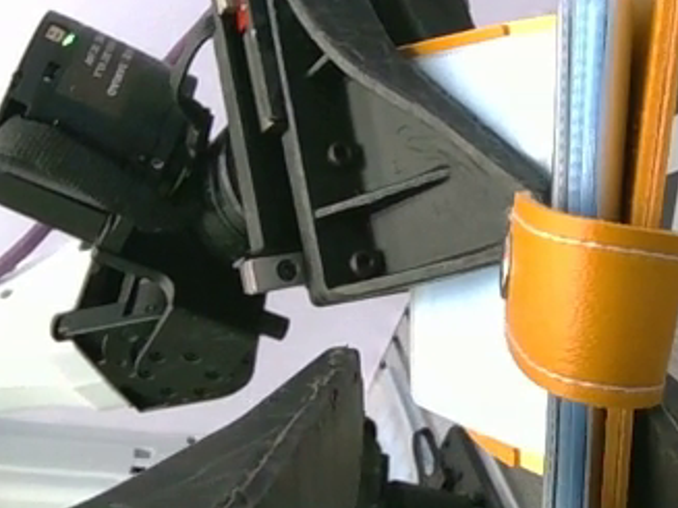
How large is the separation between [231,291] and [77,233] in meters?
0.059

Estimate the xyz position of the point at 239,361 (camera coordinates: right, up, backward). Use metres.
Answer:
(-0.038, -0.044, -0.374)

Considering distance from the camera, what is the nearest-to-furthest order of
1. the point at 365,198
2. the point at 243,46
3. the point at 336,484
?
the point at 336,484, the point at 365,198, the point at 243,46

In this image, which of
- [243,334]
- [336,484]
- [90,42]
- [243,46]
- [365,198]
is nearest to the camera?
[336,484]

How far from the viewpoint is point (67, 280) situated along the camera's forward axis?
1.288 ft

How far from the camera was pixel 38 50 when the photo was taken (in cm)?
30.9

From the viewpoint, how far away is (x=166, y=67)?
32.8 centimetres

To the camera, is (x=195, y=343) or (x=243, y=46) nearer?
(x=243, y=46)

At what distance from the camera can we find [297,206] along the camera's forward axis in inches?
9.73

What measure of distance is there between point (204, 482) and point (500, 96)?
13.6 centimetres

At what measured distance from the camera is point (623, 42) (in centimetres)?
11.4

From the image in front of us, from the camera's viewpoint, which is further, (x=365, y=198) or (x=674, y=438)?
(x=365, y=198)

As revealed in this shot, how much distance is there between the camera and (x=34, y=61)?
30.8 centimetres

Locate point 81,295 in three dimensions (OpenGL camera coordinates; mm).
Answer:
(-101, -17, -385)

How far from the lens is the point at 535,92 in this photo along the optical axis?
0.645 feet

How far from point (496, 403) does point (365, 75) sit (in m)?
0.085

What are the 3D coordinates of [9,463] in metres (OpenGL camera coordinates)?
(-0.165, -0.108, -0.493)

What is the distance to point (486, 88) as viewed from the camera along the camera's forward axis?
0.686 feet

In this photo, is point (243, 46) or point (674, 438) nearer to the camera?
point (674, 438)

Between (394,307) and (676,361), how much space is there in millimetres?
436

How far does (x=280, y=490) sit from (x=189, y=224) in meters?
0.262

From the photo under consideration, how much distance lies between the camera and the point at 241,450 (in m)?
0.101

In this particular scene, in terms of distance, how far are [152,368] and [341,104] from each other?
0.173 m
